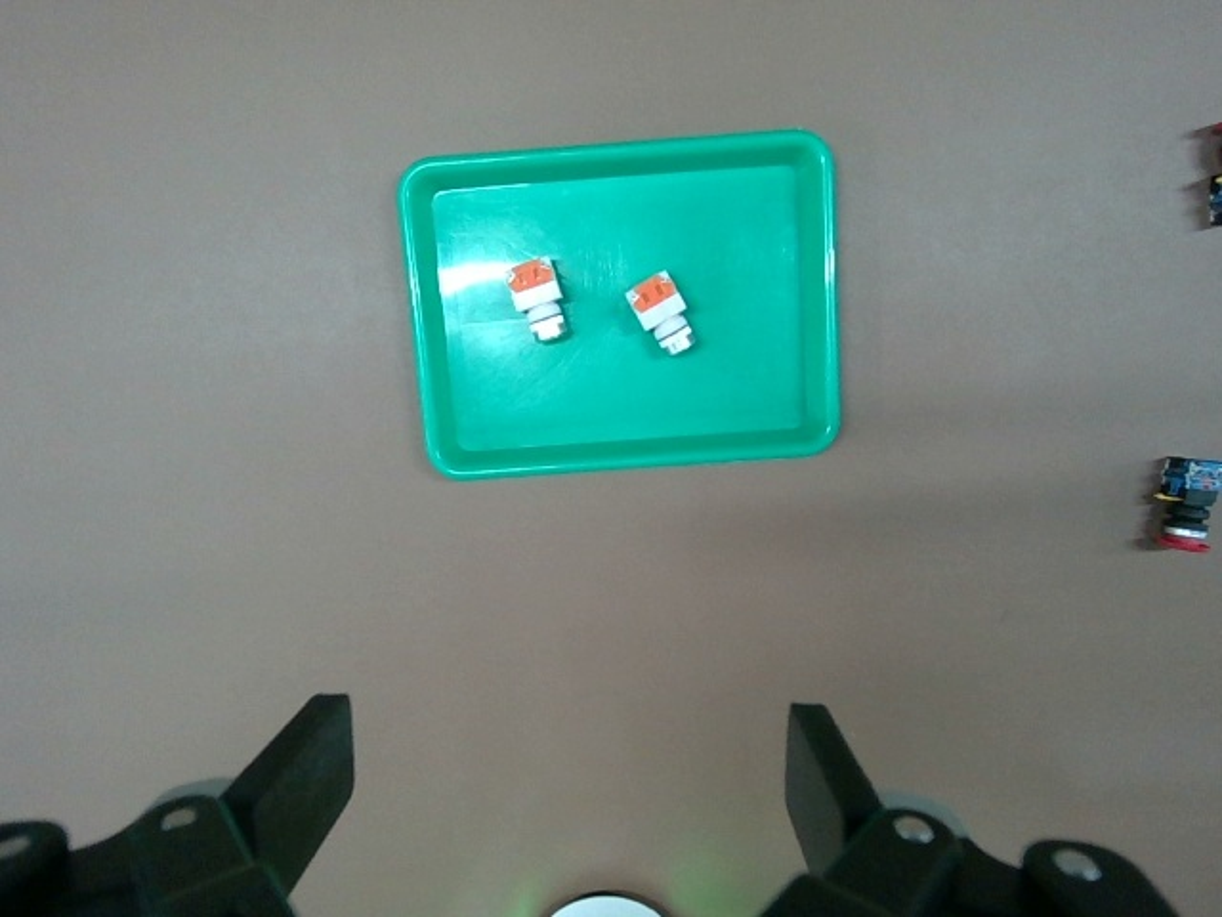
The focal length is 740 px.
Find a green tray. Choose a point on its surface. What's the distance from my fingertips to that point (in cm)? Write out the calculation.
Where the fingertips would meet: at (570, 746), depth ≈ 16.4 cm
Green tray: at (732, 211), depth ≈ 59.5 cm
Ahead = object depth − fingertip depth = 59.5 − 16.4 = 43.1 cm
Right of the fingertips ≈ 10.3 cm
Down from the fingertips ≈ -26.8 cm
Straight-line distance = √(ahead² + right² + down²) = √(43.1² + 10.3² + (-26.8)²) = 51.8 cm
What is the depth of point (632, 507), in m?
0.636
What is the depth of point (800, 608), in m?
0.654
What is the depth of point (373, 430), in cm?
62.3
